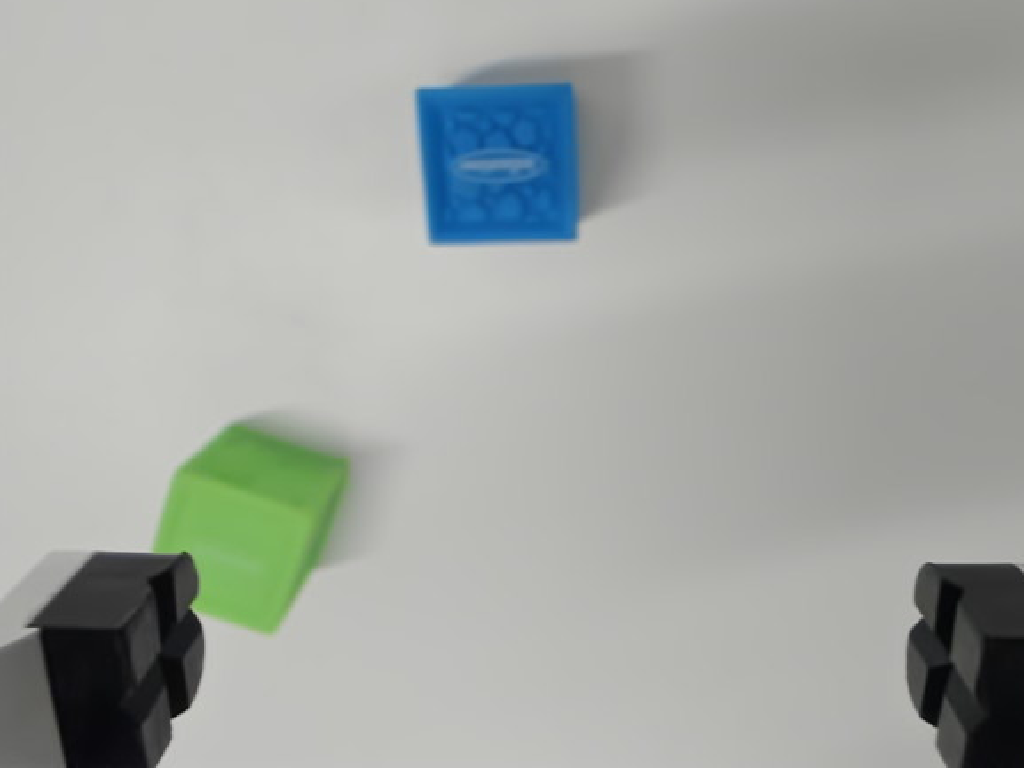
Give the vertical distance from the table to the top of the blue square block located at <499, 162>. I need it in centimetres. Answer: 4.9 cm.
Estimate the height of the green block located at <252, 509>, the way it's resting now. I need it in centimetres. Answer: 5.2 cm.
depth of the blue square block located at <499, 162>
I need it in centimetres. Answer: 31.5 cm.
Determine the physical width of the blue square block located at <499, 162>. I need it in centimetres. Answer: 5.4 cm.
